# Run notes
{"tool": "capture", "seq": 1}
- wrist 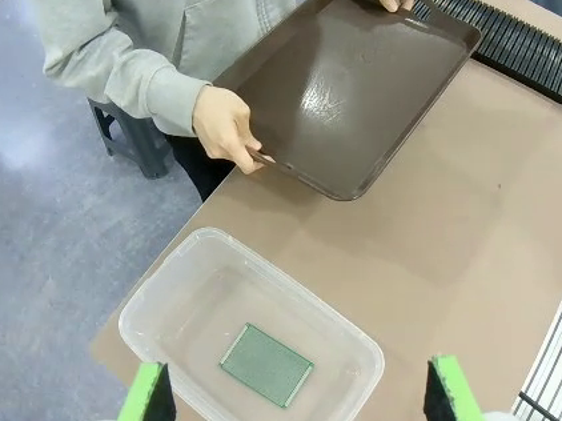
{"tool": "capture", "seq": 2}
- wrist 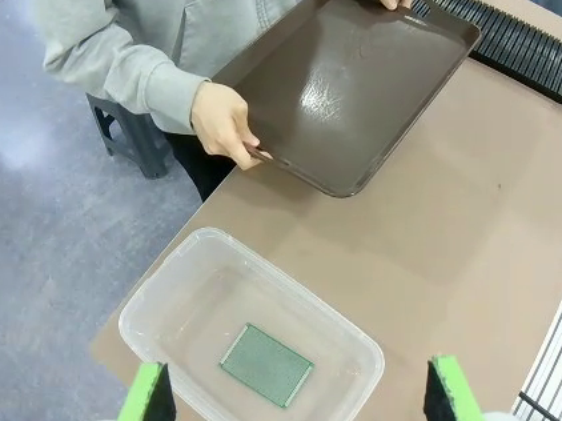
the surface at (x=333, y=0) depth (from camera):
785 mm
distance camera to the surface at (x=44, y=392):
1512 mm
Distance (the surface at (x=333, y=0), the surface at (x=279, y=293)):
507 mm
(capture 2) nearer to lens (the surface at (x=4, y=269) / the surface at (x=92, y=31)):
the surface at (x=92, y=31)
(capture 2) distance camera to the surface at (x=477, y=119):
853 mm
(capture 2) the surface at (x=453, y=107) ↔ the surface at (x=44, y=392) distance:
1601 mm
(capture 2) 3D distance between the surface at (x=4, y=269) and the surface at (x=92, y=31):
1516 mm
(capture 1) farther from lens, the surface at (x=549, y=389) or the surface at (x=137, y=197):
the surface at (x=137, y=197)
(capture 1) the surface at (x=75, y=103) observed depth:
2111 mm
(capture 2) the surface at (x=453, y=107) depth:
867 mm
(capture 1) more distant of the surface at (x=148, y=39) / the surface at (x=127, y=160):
the surface at (x=127, y=160)
